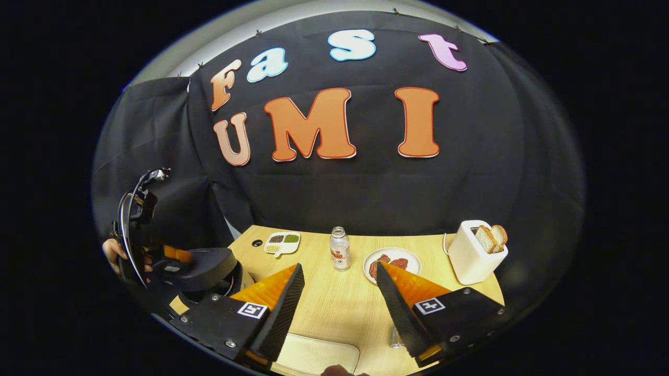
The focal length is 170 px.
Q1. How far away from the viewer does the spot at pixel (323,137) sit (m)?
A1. approximately 0.614 metres

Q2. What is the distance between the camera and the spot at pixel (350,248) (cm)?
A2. approximately 65.1 centimetres

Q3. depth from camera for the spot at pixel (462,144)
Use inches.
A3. approximately 19.6 inches

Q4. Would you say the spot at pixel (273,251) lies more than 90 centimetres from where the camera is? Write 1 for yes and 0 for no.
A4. 0

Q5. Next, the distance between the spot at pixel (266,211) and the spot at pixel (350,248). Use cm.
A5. approximately 49.9 centimetres

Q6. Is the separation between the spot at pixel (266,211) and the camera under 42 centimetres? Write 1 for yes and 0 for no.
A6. 0

